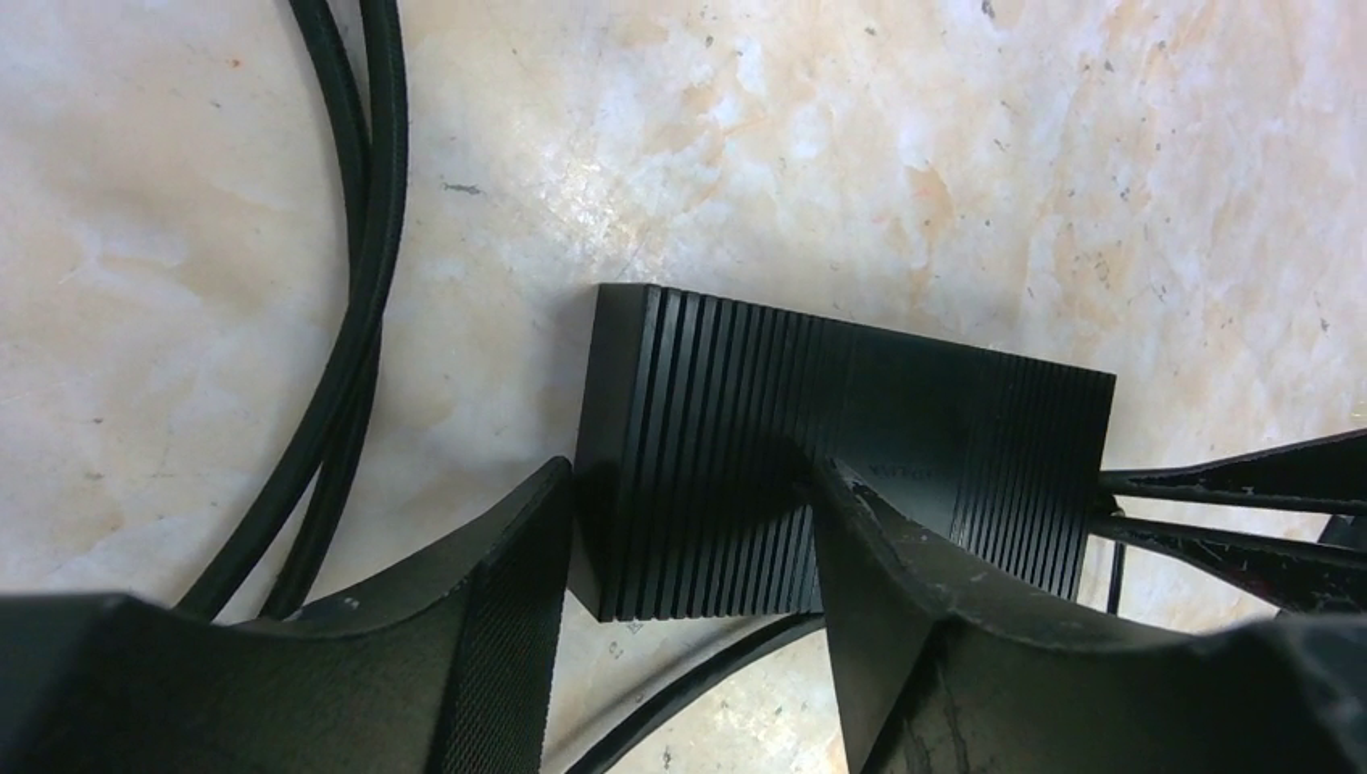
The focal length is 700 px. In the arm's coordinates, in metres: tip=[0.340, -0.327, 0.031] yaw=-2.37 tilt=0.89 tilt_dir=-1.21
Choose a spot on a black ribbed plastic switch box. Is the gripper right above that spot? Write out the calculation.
Black ribbed plastic switch box: at (737, 387)
Spot straight below the gripper: (695, 477)
Error right in the picture ≈ 0.005 m
Error up in the picture ≈ 0.020 m
Picture right, in the arm's axes = (cos(yaw), sin(yaw)) = (cos(-2.37), sin(-2.37)) = (-0.717, -0.697)
Picture up, in the arm's axes = (-sin(yaw), cos(yaw)) = (0.697, -0.717)
Move = error right × picture right + error up × picture up = 0.005 × (-0.717, -0.697) + 0.020 × (0.697, -0.717) = (0.010, -0.018) m
New position = tip + move = (0.340, -0.327) + (0.010, -0.018) = (0.350, -0.345) m
Length of the move = √(0.010² + (-0.018)²) = 0.021 m
Lined up (within 0.02 m)? 0.021 ≥ 0.02, so no
